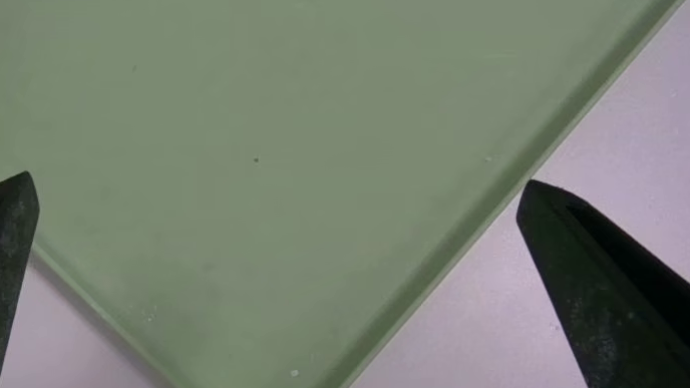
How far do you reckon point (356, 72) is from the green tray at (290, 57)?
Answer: 29 mm
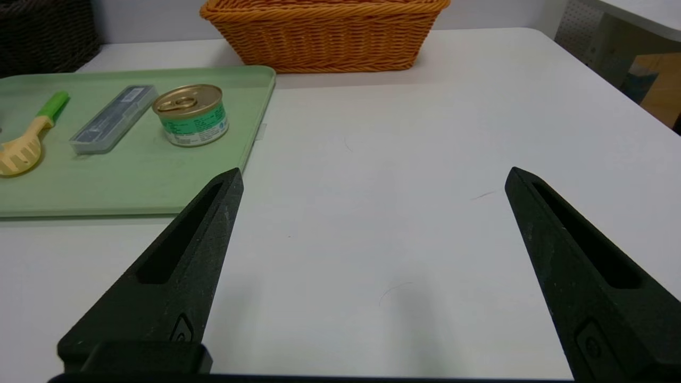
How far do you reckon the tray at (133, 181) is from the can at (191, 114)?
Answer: 77 mm
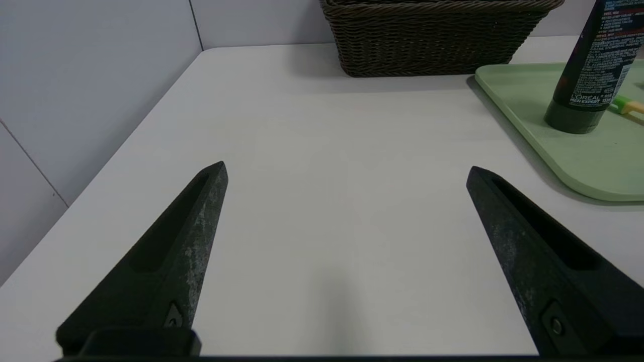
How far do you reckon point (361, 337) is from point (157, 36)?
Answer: 473 mm
